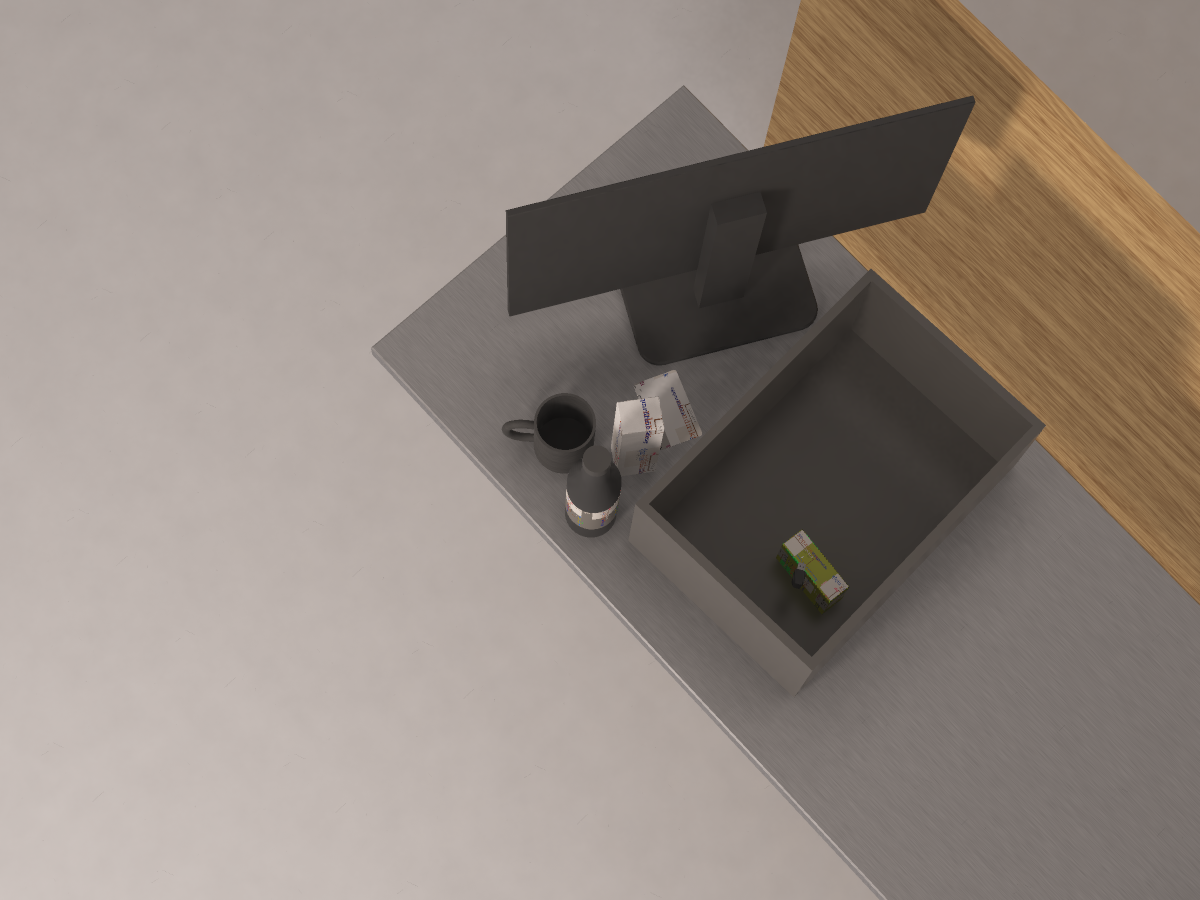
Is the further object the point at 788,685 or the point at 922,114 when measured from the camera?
the point at 788,685

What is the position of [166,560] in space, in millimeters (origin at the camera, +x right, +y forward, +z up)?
(-612, 3231, -156)

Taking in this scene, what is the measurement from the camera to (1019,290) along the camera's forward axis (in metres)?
3.000

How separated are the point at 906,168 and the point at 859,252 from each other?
2.774ft

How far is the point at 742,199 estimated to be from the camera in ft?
8.028

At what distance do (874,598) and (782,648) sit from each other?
4.41 inches

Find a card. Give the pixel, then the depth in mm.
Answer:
(672, 408), 2673 mm

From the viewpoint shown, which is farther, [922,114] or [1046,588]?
[1046,588]

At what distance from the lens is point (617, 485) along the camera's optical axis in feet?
8.175

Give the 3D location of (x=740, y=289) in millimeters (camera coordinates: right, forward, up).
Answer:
(164, 2672, 188)

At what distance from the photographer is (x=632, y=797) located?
316.2 centimetres

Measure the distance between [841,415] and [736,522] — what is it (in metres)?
0.180

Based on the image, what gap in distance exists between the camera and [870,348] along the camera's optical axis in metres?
2.699

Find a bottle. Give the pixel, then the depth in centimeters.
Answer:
[593, 493], 247.3 centimeters

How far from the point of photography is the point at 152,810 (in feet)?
10.288

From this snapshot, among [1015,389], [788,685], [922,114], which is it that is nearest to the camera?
[922,114]

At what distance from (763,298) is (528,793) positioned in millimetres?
848

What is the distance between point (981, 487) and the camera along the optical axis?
248.3 cm

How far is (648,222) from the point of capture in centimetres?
245.1
